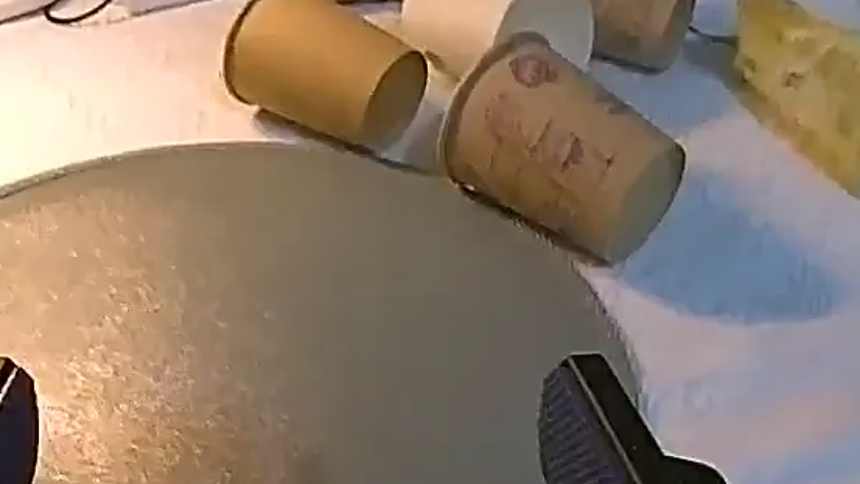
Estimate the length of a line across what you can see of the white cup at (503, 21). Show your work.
Physical span ≈ 10.0 cm
Endpoints: (398, 21), (593, 21)
Span in pixels = 593 - 398 = 195 px
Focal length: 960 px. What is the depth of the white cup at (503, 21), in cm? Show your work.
Depth = focal length · physical span / span in pixels = 960 · 10.0 / 195 = 49.2 cm
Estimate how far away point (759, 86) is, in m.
0.439
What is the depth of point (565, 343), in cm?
32.6
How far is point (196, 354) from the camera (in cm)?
33.7
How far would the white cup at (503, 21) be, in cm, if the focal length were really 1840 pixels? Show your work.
Depth = focal length · physical span / span in pixels = 1840 · 10.0 / 195 = 94.4 cm
